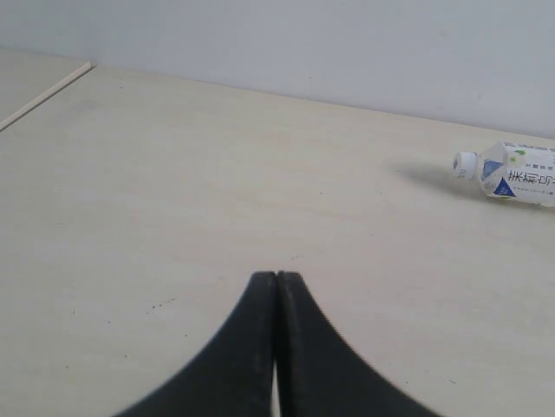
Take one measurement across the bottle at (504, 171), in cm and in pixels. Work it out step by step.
Real size ≈ 6.0 cm
Endpoints: (502, 197), (507, 142)
Apparent size = √((507 - 502)² + (197 - 142)²) = 55 px
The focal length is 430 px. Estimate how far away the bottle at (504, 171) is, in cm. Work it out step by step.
Distance = focal length · real size / apparent size = 430 · 6.0 / 55 = 46.9 cm
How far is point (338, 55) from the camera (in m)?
0.631
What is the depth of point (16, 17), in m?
0.668
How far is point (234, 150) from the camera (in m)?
0.523
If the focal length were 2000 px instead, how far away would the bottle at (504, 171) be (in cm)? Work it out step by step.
Distance = focal length · real size / apparent size = 2000 · 6.0 / 55 = 218.2 cm
